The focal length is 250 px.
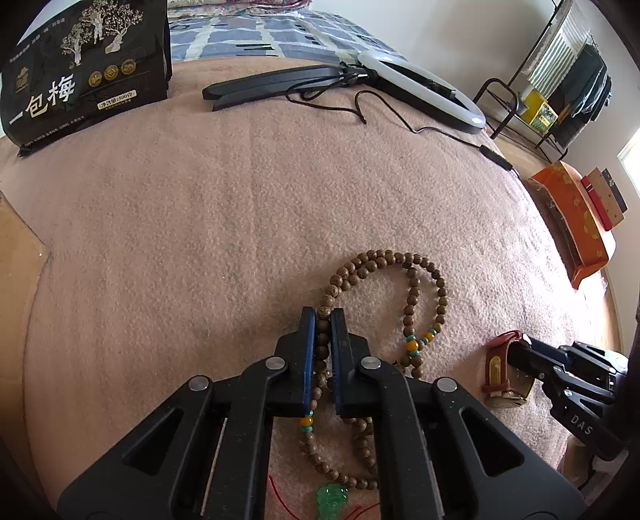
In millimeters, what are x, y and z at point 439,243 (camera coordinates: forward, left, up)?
(170, -89, 7)

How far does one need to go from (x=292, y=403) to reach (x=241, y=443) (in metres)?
0.023

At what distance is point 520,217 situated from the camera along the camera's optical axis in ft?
0.767

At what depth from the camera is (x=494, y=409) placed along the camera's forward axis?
11.6 cm

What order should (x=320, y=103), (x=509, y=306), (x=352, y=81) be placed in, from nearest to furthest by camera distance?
(x=509, y=306), (x=320, y=103), (x=352, y=81)

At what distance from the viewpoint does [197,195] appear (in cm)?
14.1

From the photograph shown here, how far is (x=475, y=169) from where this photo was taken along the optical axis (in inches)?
9.82

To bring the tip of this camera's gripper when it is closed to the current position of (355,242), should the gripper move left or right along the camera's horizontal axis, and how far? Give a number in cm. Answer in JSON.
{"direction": "right", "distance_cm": 2.2}

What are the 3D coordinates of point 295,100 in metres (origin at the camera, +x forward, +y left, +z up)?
(0.218, 0.026, 0.155)

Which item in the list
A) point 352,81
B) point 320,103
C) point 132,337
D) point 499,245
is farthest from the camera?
point 352,81

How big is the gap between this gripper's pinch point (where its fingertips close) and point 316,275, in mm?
23

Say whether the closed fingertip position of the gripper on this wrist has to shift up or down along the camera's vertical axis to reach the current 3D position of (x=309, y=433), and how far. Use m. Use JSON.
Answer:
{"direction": "down", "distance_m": 0.049}

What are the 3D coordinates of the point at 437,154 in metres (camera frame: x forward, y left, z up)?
(0.236, -0.129, 0.109)

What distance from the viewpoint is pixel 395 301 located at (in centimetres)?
13.9

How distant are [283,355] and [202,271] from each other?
6.6cm

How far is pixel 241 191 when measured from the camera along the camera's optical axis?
0.150 m

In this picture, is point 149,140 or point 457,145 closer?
point 149,140

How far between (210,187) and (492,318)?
0.224 m

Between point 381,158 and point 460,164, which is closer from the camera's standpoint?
point 381,158

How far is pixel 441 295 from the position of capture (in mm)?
146

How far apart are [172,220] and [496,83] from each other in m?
2.064

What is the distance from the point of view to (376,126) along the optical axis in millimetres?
228

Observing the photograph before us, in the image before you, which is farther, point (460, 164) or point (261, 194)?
point (460, 164)

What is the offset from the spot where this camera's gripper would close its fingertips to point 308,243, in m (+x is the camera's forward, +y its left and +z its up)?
(0.013, 0.007, 0.040)

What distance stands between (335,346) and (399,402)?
0.120 feet

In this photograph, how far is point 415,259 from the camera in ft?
0.492

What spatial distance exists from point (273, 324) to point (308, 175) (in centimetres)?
10.5
